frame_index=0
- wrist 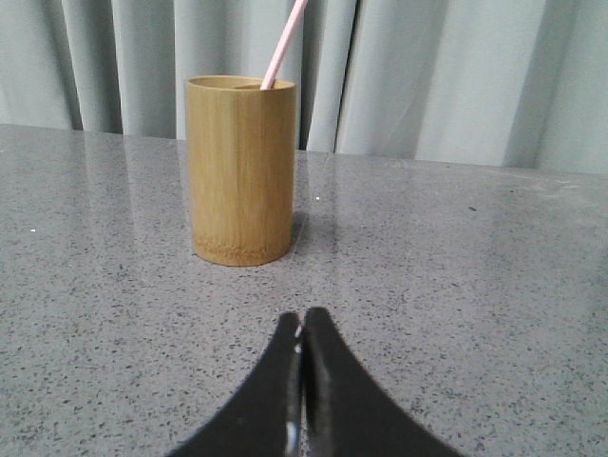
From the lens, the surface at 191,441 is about 64 mm away.
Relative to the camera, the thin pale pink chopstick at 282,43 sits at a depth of 359 mm.
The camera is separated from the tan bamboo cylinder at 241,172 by 318 mm.
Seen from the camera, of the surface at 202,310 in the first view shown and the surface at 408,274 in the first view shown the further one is the surface at 408,274 in the first view shown.
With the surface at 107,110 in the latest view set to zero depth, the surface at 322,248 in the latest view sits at -345 mm.
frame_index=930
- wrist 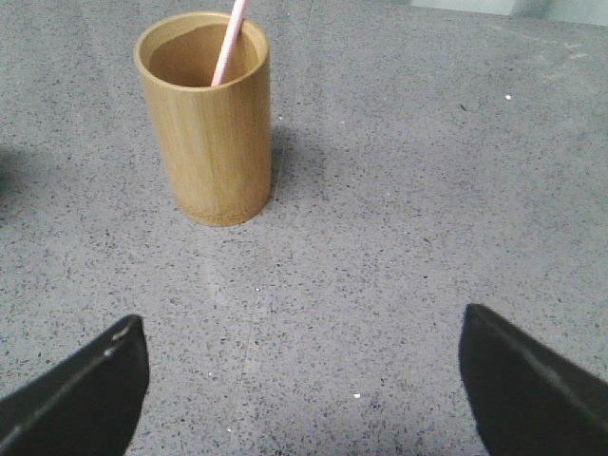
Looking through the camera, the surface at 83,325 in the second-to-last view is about 273 mm away.
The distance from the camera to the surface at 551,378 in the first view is 252 mm.
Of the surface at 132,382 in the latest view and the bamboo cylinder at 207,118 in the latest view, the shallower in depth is the surface at 132,382 in the latest view.
